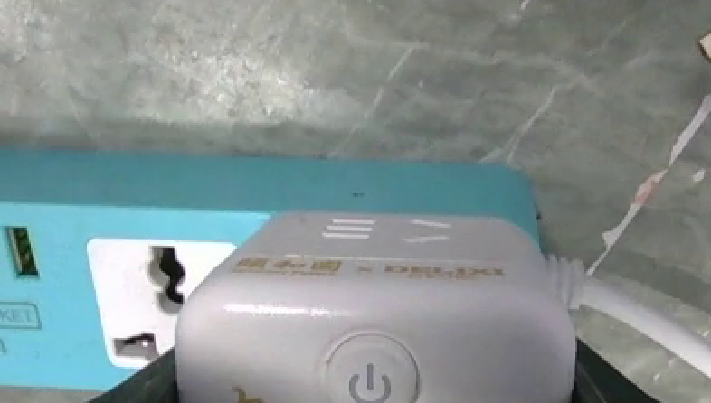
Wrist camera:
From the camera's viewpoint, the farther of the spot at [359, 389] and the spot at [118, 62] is the spot at [118, 62].
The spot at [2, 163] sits 190 mm from the camera.
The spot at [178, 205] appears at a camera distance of 171 mm.
